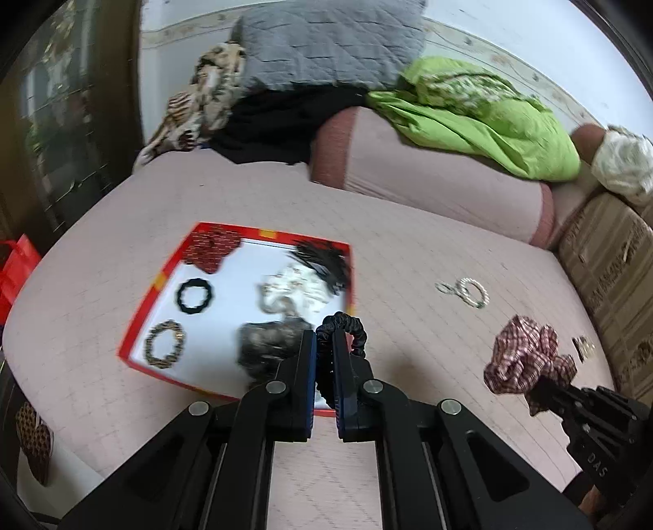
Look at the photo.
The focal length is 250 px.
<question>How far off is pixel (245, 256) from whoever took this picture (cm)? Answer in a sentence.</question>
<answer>From the viewpoint of this photo, pixel (245, 256) is 37.4 cm away.</answer>
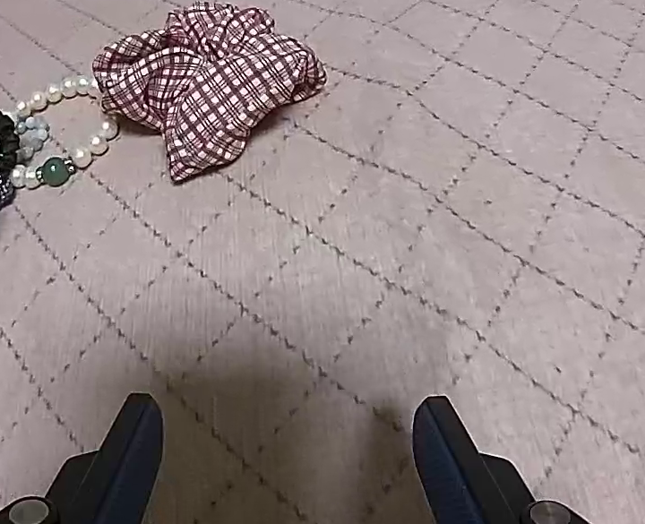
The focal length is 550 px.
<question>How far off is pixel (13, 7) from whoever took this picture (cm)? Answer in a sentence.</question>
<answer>From the viewpoint of this photo, pixel (13, 7) is 32.3 cm away.</answer>
